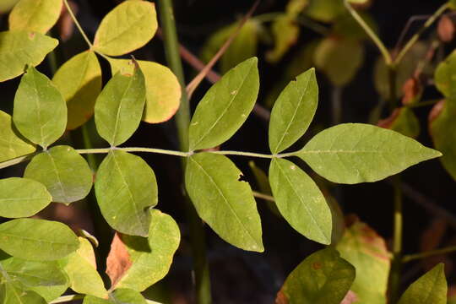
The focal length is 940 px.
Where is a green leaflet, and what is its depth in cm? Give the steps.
Pixel: (361, 154)
Opposite edges: (295, 154), (439, 152)
Size in the image = sqrt((439 - 295)**2 + (154 - 152)**2) = 144 px
True size ~ 5.9 cm
Distance from the camera = focal length * true size / size in the image = 940 * 5.9 / 144 = 38.5 cm
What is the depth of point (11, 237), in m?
0.373
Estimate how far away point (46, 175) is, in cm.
37.8
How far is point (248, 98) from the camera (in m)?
0.389
